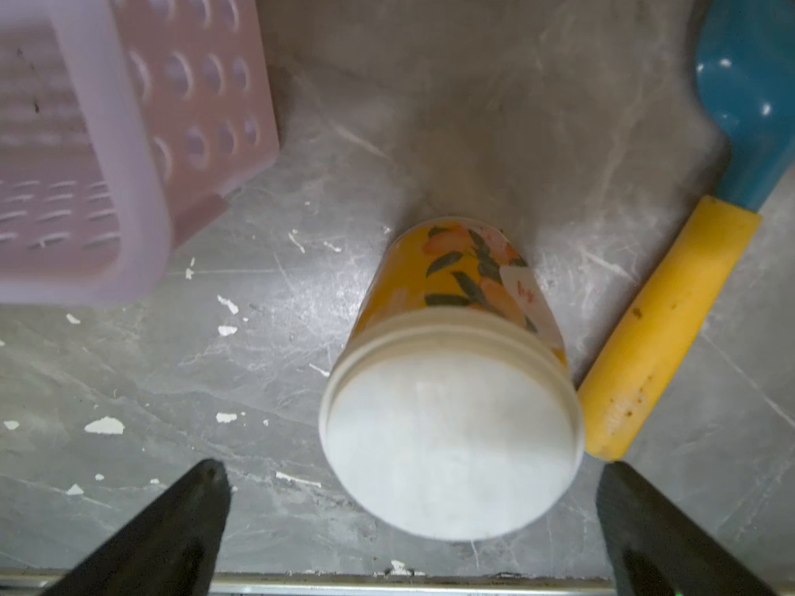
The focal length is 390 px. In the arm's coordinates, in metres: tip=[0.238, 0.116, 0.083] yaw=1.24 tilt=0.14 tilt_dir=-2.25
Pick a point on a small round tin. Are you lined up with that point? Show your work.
Small round tin: at (450, 390)
Where the gripper would land: (410, 454)
Error right in the image ≈ 0.009 m
Error up in the image ≈ 0.022 m
Image right, in the arm's axes = (cos(yaw), sin(yaw)) = (cos(1.24), sin(1.24)) = (0.325, 0.946)
Image up, in the arm's axes = (-sin(yaw), cos(yaw)) = (-0.946, 0.325)
Move = error right × image right + error up × image up = 0.009 × (0.325, 0.946) + 0.022 × (-0.946, 0.325) = (-0.018, 0.016) m
New position = tip + move = (0.238, 0.116) + (-0.018, 0.016) = (0.220, 0.132) m
Length of the move = √((-0.018)² + 0.016²) = 0.024 m
Lined up (within 0.02 m)? 0.024 ≥ 0.02, so no
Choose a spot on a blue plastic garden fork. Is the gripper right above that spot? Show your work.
Blue plastic garden fork: at (667, 324)
Where the gripper would land: (410, 454)
Error right in the image ≈ 0.085 m
Error up in the image ≈ 0.010 m
Image right, in the arm's axes = (cos(yaw), sin(yaw)) = (cos(1.24), sin(1.24)) = (0.325, 0.946)
Image up, in the arm's axes = (-sin(yaw), cos(yaw)) = (-0.946, 0.325)
Move = error right × image right + error up × image up = 0.085 × (0.325, 0.946) + 0.010 × (-0.946, 0.325) = (0.018, 0.084) m
New position = tip + move = (0.238, 0.116) + (0.018, 0.084) = (0.256, 0.200) m
Length of the move = √(0.018² + 0.084²) = 0.086 m
Lined up (within 0.02 m)? 0.086 ≥ 0.02, so no
